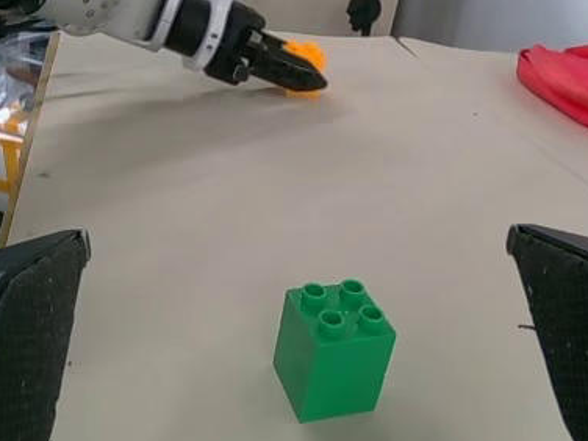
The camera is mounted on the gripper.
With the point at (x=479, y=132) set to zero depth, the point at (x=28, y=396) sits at -46.5 cm.
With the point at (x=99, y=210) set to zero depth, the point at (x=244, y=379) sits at -8.8 cm.
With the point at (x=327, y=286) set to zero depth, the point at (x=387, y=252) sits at 10.4 cm.
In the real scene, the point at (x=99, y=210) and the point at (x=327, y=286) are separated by 15.4 cm, point to point.
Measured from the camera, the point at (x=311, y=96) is 55.6 cm away.
